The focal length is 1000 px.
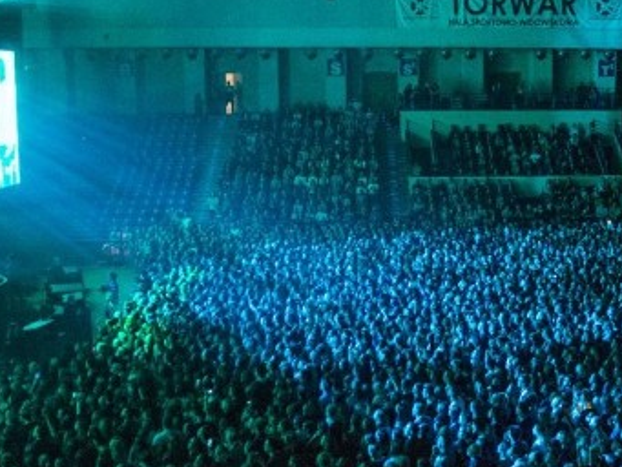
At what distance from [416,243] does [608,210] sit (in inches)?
309

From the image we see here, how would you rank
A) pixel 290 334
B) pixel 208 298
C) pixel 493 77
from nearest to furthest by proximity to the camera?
pixel 290 334 → pixel 208 298 → pixel 493 77

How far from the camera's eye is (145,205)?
2670 centimetres

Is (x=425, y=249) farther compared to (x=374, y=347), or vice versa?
(x=425, y=249)

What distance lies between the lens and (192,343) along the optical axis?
12.2m

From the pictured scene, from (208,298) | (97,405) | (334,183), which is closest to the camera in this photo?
(97,405)

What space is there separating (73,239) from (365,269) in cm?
1110

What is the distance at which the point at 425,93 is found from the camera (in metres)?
29.6

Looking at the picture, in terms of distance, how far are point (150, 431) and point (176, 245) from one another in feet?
36.9

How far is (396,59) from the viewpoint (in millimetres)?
31208

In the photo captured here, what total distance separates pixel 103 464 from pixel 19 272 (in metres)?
15.2

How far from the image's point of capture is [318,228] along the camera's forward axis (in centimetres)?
2286

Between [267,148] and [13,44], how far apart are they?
7.16m

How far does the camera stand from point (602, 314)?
1296cm

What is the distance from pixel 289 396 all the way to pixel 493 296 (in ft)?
15.8

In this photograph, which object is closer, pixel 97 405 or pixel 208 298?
pixel 97 405

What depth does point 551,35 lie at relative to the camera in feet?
91.1

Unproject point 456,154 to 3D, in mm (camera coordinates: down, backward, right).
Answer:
(-2203, -27440, 4038)

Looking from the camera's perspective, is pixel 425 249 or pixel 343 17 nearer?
pixel 425 249

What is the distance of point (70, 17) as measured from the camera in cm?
2876

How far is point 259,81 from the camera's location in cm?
3162

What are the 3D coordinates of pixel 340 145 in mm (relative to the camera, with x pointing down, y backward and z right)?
(-2393, -27349, 830)

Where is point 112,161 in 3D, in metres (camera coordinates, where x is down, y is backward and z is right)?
(-1.98, -29.00, -5.34)
